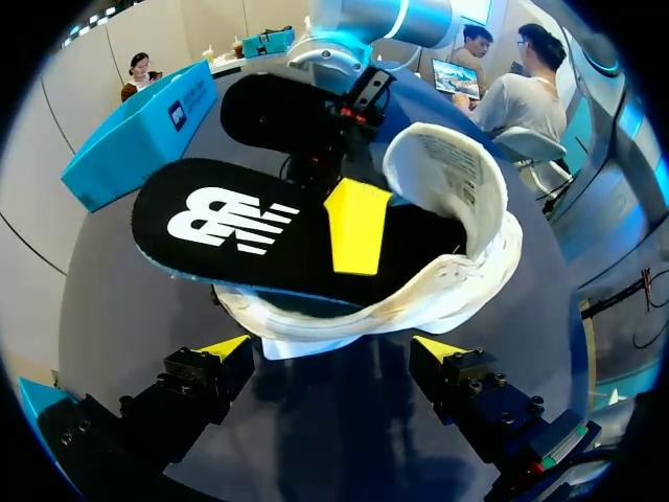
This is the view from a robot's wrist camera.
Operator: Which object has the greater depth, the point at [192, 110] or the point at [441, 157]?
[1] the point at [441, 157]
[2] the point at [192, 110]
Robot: 2
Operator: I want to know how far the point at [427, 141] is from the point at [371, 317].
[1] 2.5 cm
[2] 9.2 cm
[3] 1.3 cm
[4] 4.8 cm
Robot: 2
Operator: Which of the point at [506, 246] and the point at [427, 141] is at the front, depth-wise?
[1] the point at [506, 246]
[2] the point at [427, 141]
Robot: 2
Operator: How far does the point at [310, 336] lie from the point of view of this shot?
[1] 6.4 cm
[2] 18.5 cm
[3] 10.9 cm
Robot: 3
